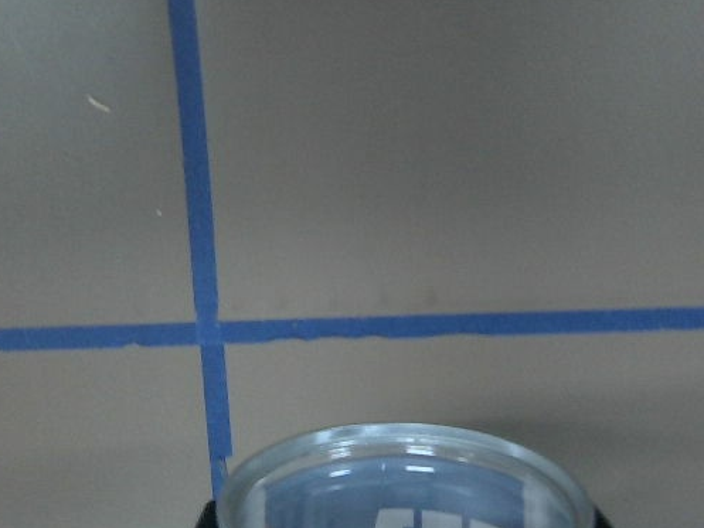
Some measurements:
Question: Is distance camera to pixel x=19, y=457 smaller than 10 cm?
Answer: no

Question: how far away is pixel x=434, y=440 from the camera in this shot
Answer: Looks like 19.6 cm.

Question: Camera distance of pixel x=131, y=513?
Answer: 28.3 cm from the camera.

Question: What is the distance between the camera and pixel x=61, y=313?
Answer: 26.9 cm or so.

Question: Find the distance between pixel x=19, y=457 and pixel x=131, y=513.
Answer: 5.3 cm

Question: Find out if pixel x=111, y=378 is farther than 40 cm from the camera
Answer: no

